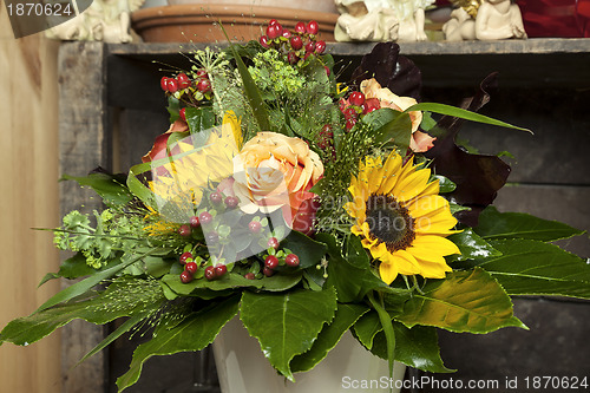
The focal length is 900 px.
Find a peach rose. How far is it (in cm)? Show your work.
Location: (276, 175)
Opposite edges: (234, 165), (315, 183)
Apparent span = sqrt((315 - 234)^2 + (183 - 165)^2) = 83 px
True span ≈ 6.6 cm
Distance from the camera = focal length * true span / apparent span = 900 * 6.6 / 83 = 71.6 cm
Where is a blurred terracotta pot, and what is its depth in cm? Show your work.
Location: (223, 14)
Opposite edges: (133, 24), (336, 19)
Apparent span = sqrt((336 - 133)^2 + (24 - 19)^2) = 203 px
True span ≈ 23.5 cm
Distance from the camera = focal length * true span / apparent span = 900 * 23.5 / 203 = 104.2 cm
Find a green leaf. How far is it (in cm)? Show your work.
Location: (233, 283)
Opposite edges: (164, 283), (300, 280)
Apparent span = sqrt((300 - 164)^2 + (283 - 280)^2) = 136 px
True span ≈ 10.8 cm
Distance from the camera = focal length * true span / apparent span = 900 * 10.8 / 136 = 71.5 cm
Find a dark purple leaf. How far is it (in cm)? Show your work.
Location: (467, 164)
Opposite edges: (464, 102), (473, 226)
Apparent span = sqrt((473 - 464)^2 + (226 - 102)^2) = 124 px
True span ≈ 10.7 cm
Distance from the camera = focal length * true span / apparent span = 900 * 10.7 / 124 = 77.7 cm
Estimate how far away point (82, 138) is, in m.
1.10
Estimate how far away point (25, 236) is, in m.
1.07
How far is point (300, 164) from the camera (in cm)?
73.1
